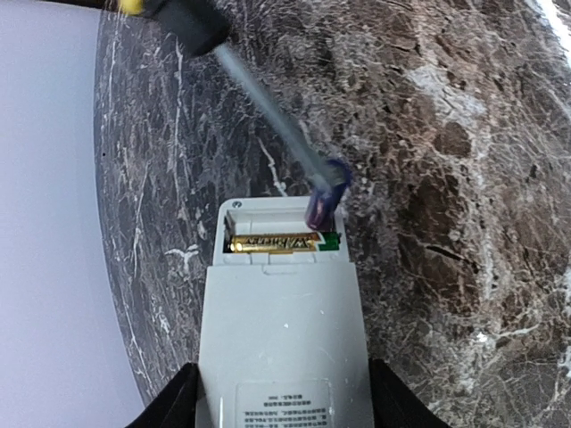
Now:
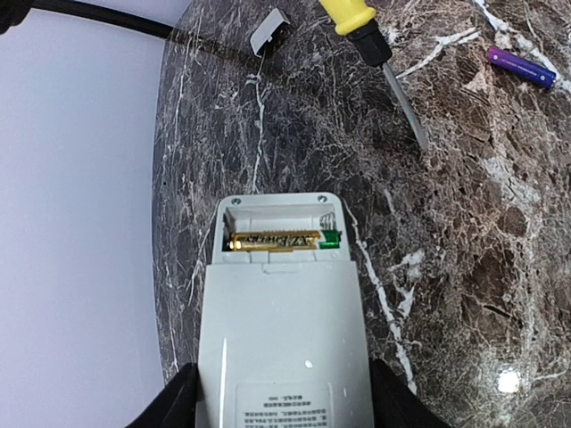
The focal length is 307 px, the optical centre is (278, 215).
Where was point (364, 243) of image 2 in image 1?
[283, 185]
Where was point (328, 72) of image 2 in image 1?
[240, 8]
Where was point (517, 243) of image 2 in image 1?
[460, 167]
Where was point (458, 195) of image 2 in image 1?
[382, 115]
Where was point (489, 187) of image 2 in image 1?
[419, 102]
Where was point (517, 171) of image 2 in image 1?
[452, 80]
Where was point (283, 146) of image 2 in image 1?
[199, 93]
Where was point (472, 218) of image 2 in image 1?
[401, 141]
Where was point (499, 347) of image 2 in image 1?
[450, 297]
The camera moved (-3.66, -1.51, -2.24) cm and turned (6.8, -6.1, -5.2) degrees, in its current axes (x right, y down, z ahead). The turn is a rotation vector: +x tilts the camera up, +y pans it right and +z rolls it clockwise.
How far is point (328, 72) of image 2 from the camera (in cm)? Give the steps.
Match in image 1: (240, 8)
Lens distortion: too large to triangulate
Depth by eye ≈ 24.1 cm
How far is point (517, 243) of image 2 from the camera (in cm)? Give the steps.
Match in image 1: (460, 167)
Lens distortion: too large to triangulate
Depth by eye ≈ 12.8 cm
